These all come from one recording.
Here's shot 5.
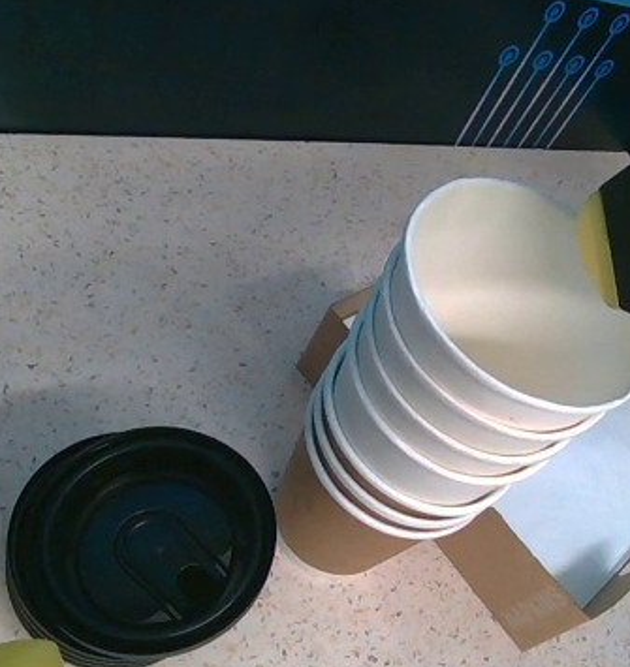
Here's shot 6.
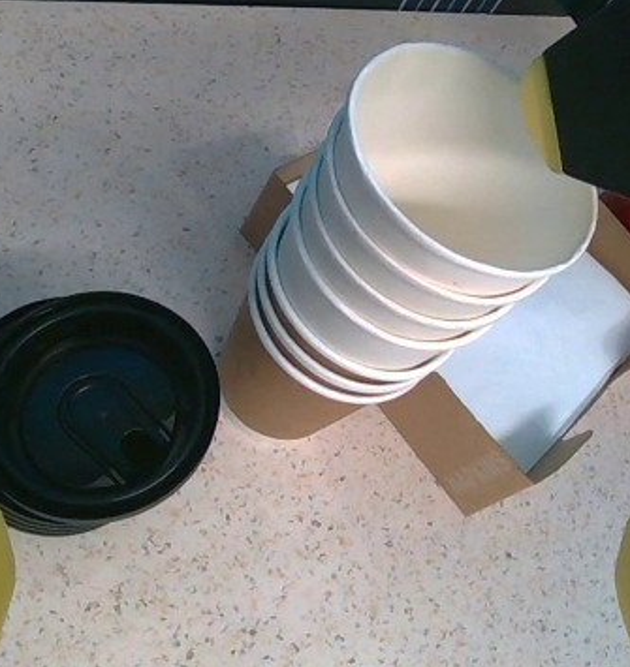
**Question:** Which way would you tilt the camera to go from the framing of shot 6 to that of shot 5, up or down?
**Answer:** Up

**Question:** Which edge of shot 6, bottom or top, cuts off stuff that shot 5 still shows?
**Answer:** Top

